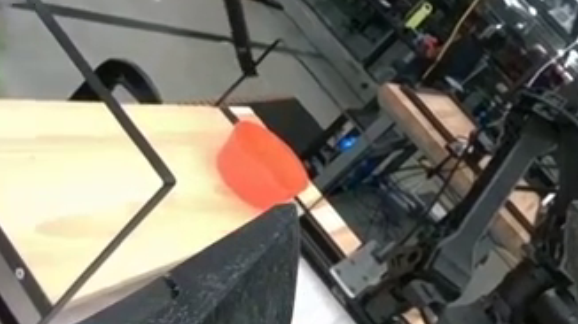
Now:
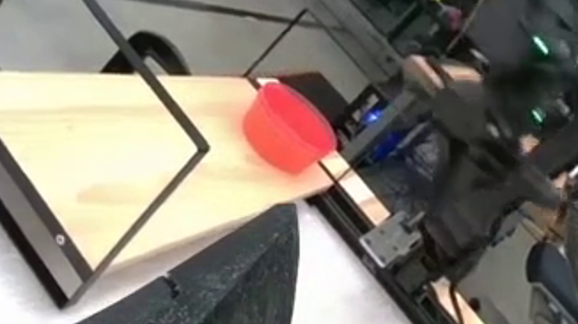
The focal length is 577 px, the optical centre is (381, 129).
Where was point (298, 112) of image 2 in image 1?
[268, 145]
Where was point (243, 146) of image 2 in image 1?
[212, 178]
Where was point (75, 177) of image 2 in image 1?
[37, 209]
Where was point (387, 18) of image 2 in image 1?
[363, 45]
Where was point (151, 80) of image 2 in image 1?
[118, 112]
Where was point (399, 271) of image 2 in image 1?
[369, 302]
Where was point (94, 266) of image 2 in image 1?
[55, 301]
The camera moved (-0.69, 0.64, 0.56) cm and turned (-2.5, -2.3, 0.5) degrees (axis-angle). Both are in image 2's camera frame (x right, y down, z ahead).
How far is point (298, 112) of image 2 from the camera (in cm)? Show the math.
In image 1: (268, 145)
Lens distortion: small
With the camera's turn undone = (268, 145) rotated by (2.5, 2.3, -0.5) degrees = (292, 121)
Shift in y = 121 - 112 = 9 px, too small to triangulate
Depth: about 72.7 cm
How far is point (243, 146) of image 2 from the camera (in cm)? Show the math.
In image 1: (212, 178)
Lens distortion: small
With the camera's turn undone = (212, 178) rotated by (2.5, 2.3, -0.5) degrees = (238, 154)
Shift in y = 154 - 146 = 8 px, too small to triangulate
Depth: about 68.1 cm
